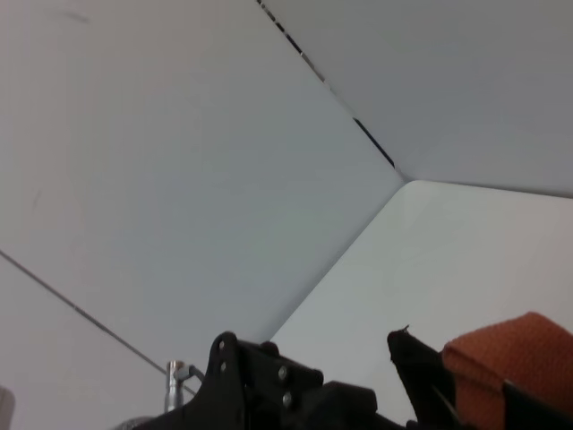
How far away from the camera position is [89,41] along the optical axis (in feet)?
1.934

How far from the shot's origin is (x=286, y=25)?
0.666 metres

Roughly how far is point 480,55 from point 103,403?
0.574 m

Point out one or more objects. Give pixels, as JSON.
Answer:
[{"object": "orange strap", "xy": [510, 363]}]

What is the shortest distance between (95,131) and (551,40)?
46.2 cm

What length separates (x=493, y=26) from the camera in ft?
1.374

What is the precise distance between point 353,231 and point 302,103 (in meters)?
0.193

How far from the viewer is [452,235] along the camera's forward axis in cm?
60.2

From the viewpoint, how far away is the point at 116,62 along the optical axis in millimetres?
606

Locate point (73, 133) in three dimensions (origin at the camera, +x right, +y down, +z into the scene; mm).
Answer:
(-240, -90, 601)

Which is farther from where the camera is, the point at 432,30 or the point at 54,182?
the point at 54,182

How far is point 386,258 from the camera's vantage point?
0.659 metres

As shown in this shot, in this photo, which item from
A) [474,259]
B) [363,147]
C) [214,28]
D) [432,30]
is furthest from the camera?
[363,147]

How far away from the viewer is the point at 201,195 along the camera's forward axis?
2.211 ft

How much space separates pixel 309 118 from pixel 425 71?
214 mm

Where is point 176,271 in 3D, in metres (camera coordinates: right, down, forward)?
(-0.145, 0.070, 0.678)

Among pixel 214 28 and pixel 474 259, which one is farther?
pixel 214 28

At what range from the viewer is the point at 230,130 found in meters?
0.674
